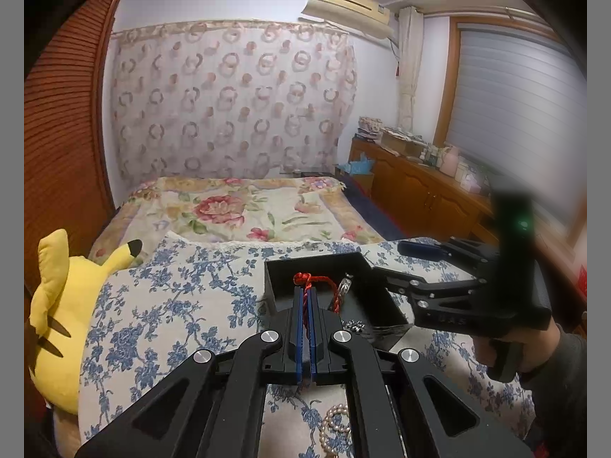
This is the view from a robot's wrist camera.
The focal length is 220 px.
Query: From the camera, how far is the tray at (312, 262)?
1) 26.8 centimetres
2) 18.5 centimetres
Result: 1) 26.8 centimetres
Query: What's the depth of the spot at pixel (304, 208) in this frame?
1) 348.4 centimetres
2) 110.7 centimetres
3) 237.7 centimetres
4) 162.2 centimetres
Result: 2) 110.7 centimetres
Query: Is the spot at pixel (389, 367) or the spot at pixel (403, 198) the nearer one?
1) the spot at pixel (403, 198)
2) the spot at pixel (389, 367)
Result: 2) the spot at pixel (389, 367)
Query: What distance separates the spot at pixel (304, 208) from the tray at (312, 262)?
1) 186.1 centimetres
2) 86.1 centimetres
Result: 2) 86.1 centimetres
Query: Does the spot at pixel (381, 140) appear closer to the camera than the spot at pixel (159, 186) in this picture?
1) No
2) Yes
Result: 1) No
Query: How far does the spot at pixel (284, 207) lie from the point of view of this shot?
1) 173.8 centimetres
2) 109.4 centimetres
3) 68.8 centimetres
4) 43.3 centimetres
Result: 2) 109.4 centimetres
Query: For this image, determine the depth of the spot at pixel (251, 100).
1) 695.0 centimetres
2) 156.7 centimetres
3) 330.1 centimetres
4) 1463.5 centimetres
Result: 2) 156.7 centimetres
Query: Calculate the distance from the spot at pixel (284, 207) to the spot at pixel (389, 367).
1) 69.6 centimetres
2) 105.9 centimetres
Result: 2) 105.9 centimetres
